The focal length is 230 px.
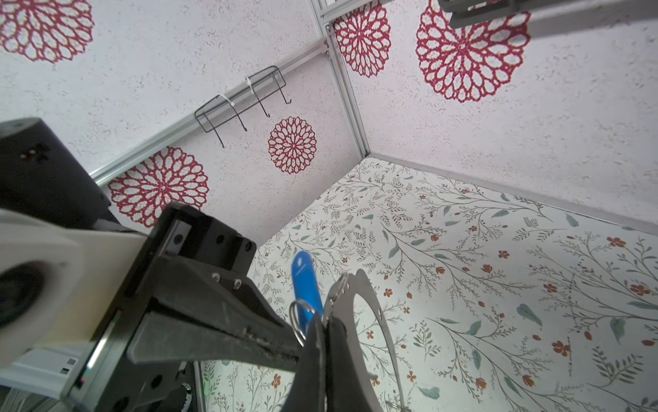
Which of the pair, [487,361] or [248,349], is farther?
[487,361]

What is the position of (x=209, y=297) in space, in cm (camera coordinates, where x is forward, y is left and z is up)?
(11.6, 5.9, -4.6)

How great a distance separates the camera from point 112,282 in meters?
0.119

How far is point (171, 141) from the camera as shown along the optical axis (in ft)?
1.790

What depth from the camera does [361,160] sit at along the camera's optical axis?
2.969ft

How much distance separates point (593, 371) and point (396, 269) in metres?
0.269

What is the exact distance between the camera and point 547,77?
0.376 m

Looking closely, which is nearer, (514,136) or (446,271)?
(446,271)

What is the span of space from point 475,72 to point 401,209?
12.04 inches

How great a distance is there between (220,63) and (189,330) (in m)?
0.635

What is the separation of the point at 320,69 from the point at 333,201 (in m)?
0.387

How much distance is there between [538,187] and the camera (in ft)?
1.566

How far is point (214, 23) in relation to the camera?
1.803 feet

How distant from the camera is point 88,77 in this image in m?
0.467

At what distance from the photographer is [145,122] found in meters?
0.533

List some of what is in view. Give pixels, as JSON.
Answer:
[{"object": "keyring", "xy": [370, 303]}]

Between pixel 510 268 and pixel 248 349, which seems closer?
pixel 248 349

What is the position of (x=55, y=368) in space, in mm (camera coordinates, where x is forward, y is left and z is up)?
(113, 133, -77)
